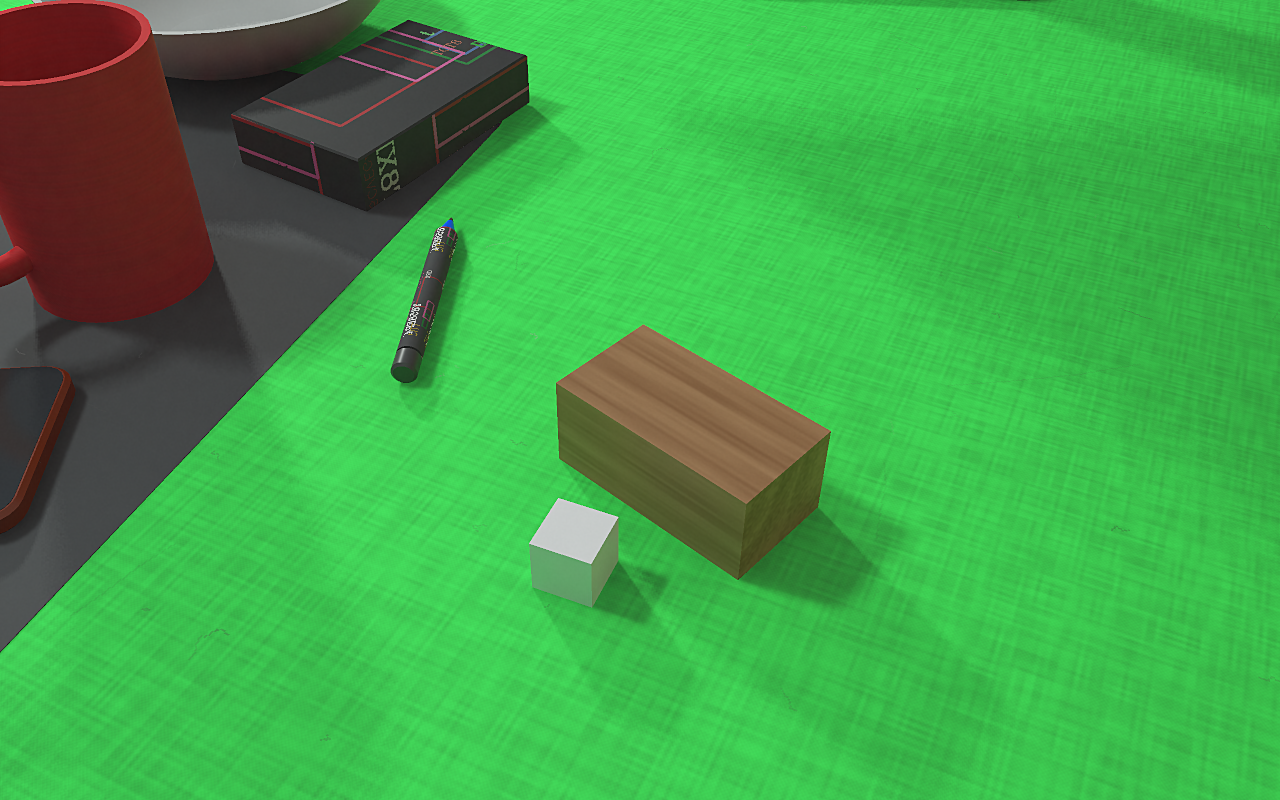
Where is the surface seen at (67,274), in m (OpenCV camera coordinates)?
(-0.205, -0.045, 0.414)

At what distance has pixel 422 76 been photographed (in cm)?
52.6

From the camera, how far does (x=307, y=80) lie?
1.712ft

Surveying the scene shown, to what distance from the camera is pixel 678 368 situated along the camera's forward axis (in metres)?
0.363

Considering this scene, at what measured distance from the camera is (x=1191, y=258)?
0.471m

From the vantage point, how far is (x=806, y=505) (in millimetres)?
356

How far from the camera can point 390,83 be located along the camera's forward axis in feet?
1.709

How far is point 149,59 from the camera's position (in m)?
0.394

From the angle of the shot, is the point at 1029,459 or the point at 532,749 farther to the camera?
the point at 1029,459

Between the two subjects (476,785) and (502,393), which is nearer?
(476,785)

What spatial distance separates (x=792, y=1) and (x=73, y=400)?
17.62 inches

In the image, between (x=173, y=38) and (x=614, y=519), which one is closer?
(x=614, y=519)

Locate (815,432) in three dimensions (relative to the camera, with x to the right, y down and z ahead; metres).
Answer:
(0.052, 0.010, 0.342)

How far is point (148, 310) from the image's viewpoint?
1.417ft

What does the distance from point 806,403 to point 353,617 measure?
16.8cm

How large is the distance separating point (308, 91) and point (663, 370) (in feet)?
0.826

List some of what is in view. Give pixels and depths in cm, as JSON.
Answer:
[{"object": "pen", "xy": [424, 305], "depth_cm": 42.5}, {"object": "cube", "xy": [574, 552], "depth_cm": 32.4}]

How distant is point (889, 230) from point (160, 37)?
33.0cm
